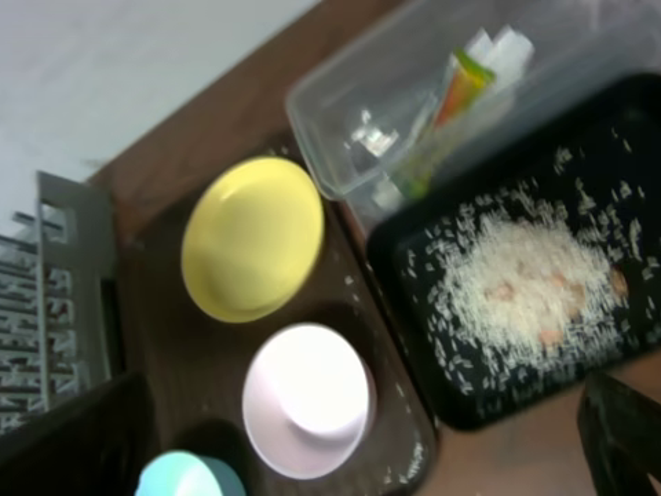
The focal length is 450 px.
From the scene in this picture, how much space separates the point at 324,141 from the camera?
0.431 m

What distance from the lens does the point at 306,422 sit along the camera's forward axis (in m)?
0.409

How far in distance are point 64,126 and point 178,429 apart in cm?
43.2

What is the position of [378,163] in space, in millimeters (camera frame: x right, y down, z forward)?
(49, -86, 450)

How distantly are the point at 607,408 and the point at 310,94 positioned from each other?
1.210 ft

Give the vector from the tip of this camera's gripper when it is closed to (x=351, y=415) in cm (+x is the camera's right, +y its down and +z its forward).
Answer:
(1.3, 11.1, 29.3)

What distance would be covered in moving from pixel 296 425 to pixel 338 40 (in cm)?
43.5

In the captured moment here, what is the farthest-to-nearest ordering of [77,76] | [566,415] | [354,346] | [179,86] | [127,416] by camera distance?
[179,86], [77,76], [354,346], [566,415], [127,416]

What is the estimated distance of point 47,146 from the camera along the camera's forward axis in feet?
2.113

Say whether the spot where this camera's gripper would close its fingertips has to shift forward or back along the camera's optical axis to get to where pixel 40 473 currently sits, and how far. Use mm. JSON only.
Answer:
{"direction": "back", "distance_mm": 27}

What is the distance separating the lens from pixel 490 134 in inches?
13.75

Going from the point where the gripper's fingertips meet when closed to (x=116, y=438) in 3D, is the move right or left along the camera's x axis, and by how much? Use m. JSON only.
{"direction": "left", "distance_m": 0.046}

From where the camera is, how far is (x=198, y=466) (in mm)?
401

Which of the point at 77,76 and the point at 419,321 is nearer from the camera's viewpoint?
the point at 419,321

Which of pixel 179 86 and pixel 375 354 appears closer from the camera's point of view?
pixel 375 354

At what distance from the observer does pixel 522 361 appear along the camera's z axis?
1.111 feet

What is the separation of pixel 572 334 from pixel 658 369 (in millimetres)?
59

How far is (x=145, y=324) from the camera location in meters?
0.548

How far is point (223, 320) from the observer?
47.3cm

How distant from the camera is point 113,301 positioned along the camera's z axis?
22.53 inches

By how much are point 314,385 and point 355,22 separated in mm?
418

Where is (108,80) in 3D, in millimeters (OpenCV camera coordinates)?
(-283, -215, 588)

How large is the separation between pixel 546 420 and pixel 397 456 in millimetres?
122

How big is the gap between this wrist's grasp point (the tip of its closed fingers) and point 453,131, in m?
0.285

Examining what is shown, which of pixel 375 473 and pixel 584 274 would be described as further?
pixel 375 473

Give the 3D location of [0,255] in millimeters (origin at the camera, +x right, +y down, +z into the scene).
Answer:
(-500, 11, 710)

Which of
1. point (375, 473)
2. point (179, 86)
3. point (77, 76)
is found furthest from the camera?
point (179, 86)
